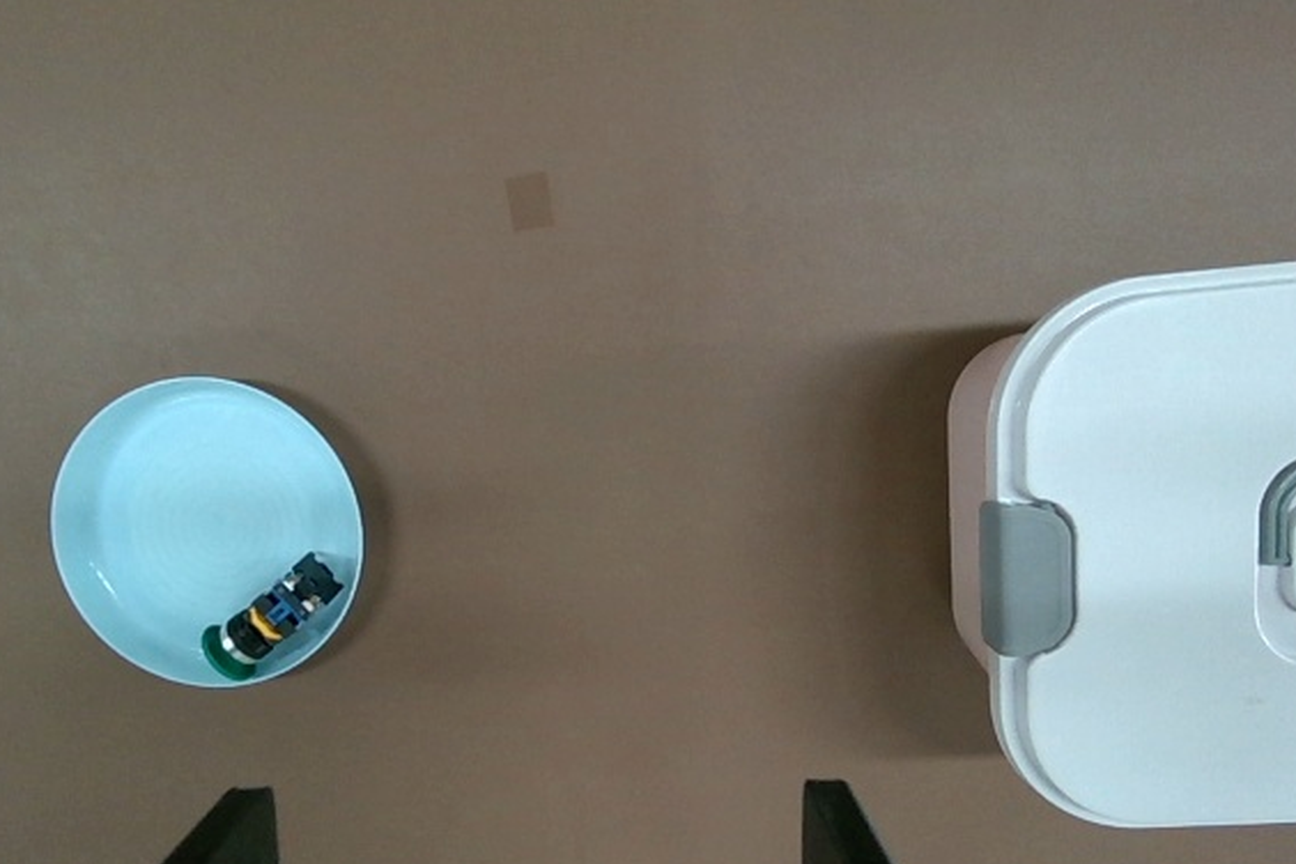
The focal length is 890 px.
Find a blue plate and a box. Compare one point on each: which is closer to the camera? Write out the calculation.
Blue plate: pixel (162, 513), depth: about 53.9 cm
Box: pixel (1170, 545), depth: about 35.8 cm
Compare the depths: 35.8 < 53.9
Closer to the camera: box
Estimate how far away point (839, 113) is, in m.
0.49
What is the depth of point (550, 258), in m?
0.51
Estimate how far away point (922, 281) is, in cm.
49.9
